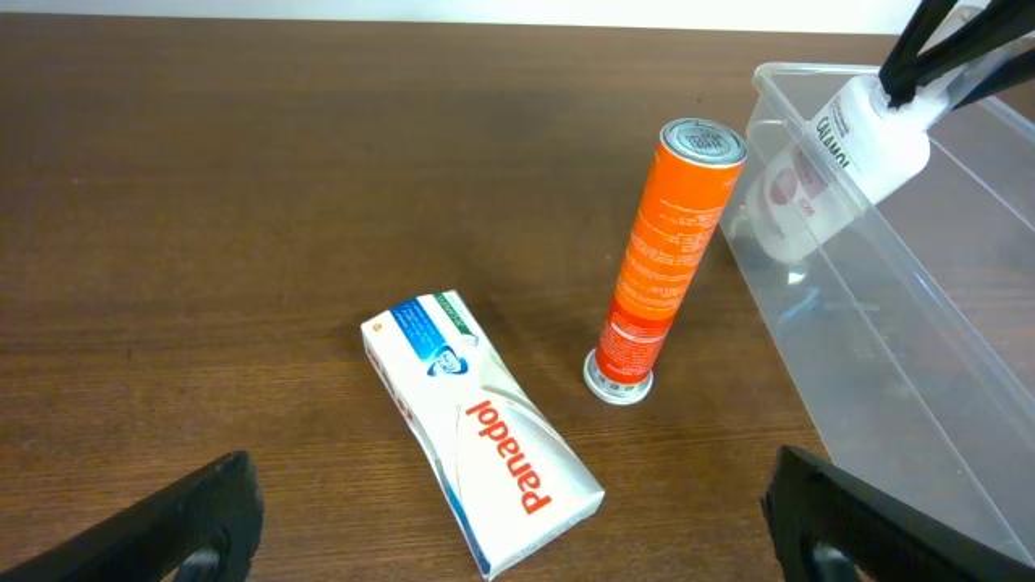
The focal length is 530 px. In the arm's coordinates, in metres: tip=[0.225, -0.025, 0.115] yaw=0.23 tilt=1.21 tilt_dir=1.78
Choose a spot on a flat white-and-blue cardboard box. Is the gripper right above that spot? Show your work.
Flat white-and-blue cardboard box: at (487, 437)
Spot straight below the gripper: below the image
Error right in the image ≈ -0.005 m
Error up in the image ≈ 0.059 m
Image right, in the arm's axes = (cos(yaw), sin(yaw)) = (cos(0.23), sin(0.23)) = (0.974, 0.228)
Image up, in the arm's axes = (-sin(yaw), cos(yaw)) = (-0.228, 0.974)
Move = error right × image right + error up × image up = -0.005 × (0.974, 0.228) + 0.059 × (-0.228, 0.974) = (-0.018, 0.056) m
Goal = tip + move = (0.225, -0.025) + (-0.018, 0.056) = (0.207, 0.031) m
Distance to move = √((-0.018)² + 0.056²) = 0.059 m
Lined up (within 0.02 m)? 0.059 ≥ 0.02, so no
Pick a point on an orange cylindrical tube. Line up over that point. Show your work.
Orange cylindrical tube: at (663, 261)
Spot straight below the gripper: below the image
Error right in the image ≈ 0.054 m
Error up in the image ≈ 0.096 m
Image right, in the arm's axes = (cos(yaw), sin(yaw)) = (cos(0.23), sin(0.23)) = (0.974, 0.228)
Image up, in the arm's axes = (-sin(yaw), cos(yaw)) = (-0.228, 0.974)
Move = error right × image right + error up × image up = 0.054 × (0.974, 0.228) + 0.096 × (-0.228, 0.974) = (0.031, 0.106) m
Goal = tip + move = (0.225, -0.025) + (0.031, 0.106) = (0.256, 0.081) m
Distance to move = √(0.031² + 0.106²) = 0.110 m
Lined up to begin with (within 0.02 m)? 0.110 ≥ 0.02, so no
